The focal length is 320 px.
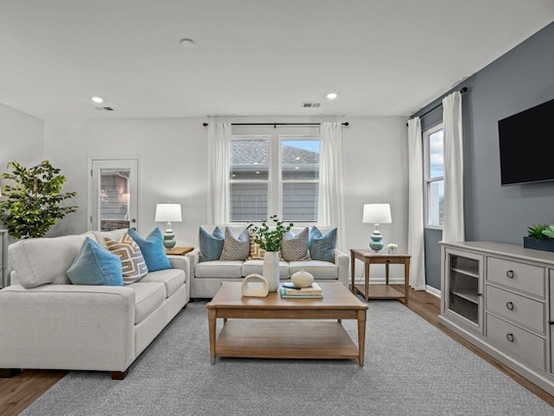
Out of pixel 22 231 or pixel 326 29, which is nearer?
pixel 326 29

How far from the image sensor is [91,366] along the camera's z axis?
2035 mm

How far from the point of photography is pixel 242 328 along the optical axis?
8.89ft

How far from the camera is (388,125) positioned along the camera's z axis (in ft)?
16.9

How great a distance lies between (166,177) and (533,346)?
471 centimetres

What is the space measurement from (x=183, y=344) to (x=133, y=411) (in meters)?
0.91

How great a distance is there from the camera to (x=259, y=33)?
8.94 feet

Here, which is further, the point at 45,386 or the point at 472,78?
the point at 472,78

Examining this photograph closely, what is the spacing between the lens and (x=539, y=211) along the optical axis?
278 cm

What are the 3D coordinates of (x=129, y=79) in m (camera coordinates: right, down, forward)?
(-1.66, -1.45, 3.61)

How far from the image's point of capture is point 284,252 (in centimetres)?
414

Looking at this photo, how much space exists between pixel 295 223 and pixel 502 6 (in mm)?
3382

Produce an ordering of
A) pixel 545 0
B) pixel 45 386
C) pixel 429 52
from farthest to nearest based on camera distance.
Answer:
pixel 429 52 → pixel 545 0 → pixel 45 386

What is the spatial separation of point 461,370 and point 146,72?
389 cm

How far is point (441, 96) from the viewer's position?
429cm

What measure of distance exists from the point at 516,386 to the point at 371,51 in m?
2.83

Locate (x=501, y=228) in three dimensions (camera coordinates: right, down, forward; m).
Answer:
(2.15, 0.20, 3.18)

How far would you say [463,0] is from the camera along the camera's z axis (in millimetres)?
2347

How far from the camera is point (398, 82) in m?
3.82

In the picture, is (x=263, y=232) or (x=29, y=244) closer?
(x=29, y=244)

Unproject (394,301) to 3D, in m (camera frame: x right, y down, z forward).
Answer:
(1.45, 1.15, 4.05)

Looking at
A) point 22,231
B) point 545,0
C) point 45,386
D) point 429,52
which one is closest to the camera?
point 45,386

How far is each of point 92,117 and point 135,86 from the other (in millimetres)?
1748
